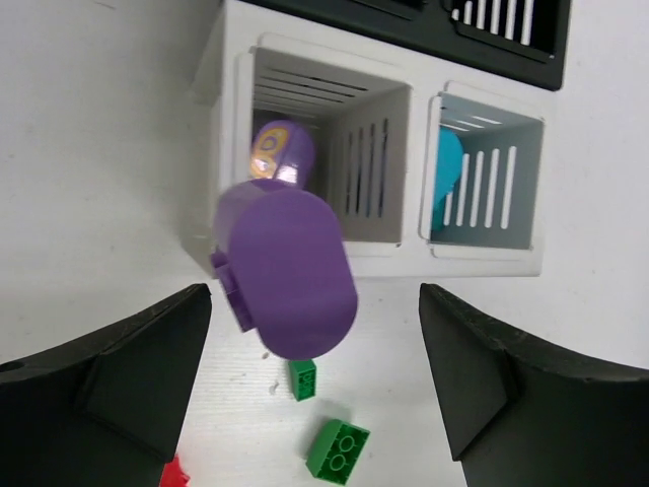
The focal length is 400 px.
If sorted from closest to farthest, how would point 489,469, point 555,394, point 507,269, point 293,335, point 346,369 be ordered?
1. point 555,394
2. point 489,469
3. point 293,335
4. point 507,269
5. point 346,369

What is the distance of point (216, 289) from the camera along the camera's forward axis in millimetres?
284

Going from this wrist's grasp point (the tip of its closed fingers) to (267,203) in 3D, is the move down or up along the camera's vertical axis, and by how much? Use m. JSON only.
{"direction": "up", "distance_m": 0.030}

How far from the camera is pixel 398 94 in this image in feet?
0.630

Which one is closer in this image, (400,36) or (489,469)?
(489,469)

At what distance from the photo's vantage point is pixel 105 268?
0.252 m

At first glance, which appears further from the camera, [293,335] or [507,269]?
[507,269]

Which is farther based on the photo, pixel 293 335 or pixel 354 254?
pixel 354 254

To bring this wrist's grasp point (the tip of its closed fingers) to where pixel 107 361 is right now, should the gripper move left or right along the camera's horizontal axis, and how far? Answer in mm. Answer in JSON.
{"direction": "left", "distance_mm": 40}

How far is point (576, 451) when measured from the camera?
0.197 feet

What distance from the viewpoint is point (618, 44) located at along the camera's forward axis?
444 mm

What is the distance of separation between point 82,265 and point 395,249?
19.5 cm

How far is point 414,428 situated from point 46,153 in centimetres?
36.5

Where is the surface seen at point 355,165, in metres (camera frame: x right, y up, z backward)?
(0.016, 0.048, -0.231)

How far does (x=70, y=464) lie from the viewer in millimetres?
72

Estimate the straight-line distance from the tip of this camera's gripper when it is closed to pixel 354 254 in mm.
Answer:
38

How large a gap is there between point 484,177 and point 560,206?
22.6cm

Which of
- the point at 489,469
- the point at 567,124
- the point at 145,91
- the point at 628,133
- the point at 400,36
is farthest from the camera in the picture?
the point at 628,133

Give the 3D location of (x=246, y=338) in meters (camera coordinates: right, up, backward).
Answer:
(-0.060, -0.066, -0.296)

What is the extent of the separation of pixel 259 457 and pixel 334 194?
8.41 inches

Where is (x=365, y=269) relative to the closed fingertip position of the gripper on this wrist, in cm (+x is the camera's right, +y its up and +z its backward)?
(2.3, 0.7, -3.4)

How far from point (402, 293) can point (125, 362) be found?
0.937ft

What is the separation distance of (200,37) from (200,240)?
13.6cm

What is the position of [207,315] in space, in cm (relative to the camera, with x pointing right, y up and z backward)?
(-4.6, -2.5, -15.1)

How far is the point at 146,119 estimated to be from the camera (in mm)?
253

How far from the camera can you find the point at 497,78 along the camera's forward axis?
8.10 inches

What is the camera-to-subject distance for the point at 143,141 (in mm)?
254
